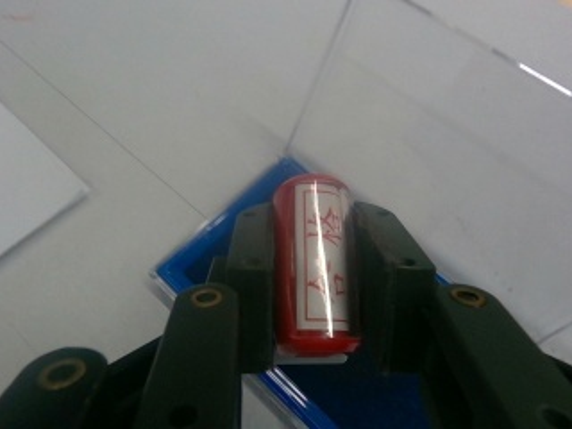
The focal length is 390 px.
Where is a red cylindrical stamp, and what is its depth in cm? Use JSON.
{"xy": [317, 301], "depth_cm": 8.9}
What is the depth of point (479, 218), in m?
0.199
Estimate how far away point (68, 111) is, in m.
0.217
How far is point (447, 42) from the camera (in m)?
0.259
